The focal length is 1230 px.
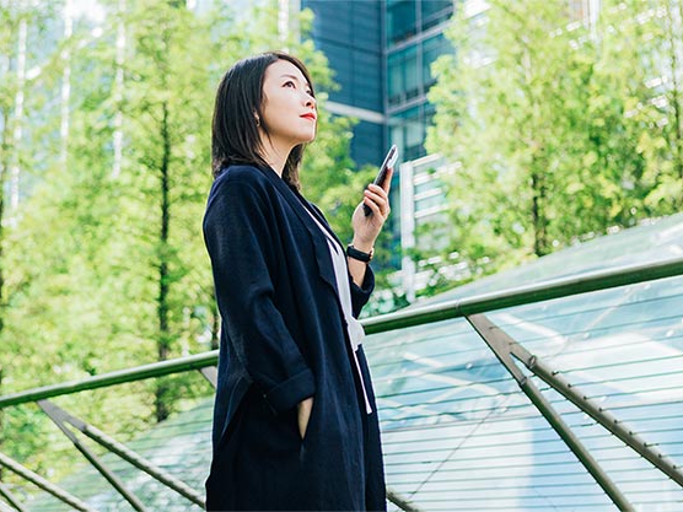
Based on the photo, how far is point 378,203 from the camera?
233cm

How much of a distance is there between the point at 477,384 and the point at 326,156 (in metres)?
10.8

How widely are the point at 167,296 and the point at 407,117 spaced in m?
17.3

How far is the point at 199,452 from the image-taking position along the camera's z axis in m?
4.72

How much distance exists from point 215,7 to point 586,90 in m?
4.67

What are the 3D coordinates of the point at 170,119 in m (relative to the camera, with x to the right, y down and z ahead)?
(-1.96, -1.56, 14.02)

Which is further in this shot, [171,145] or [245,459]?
[171,145]

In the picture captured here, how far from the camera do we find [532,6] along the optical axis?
47.3ft

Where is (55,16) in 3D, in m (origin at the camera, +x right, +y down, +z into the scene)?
(-3.58, -3.00, 15.32)

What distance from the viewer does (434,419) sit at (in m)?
3.92

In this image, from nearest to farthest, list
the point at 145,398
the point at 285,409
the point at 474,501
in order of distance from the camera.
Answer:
the point at 285,409, the point at 474,501, the point at 145,398

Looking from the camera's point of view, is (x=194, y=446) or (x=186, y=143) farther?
(x=186, y=143)

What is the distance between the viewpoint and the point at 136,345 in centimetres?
1346

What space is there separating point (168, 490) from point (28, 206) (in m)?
10.8

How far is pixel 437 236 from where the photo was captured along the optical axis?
573 inches

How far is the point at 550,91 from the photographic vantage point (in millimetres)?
13932

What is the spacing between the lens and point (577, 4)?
896 inches

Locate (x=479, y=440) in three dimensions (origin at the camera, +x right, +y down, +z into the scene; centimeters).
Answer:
(42, 56, 377)

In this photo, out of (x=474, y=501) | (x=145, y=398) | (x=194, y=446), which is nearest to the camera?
(x=474, y=501)

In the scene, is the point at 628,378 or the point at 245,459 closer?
the point at 245,459

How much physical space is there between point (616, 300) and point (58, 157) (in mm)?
12242

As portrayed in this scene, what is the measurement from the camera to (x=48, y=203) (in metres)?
14.5

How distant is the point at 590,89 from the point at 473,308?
11585 millimetres
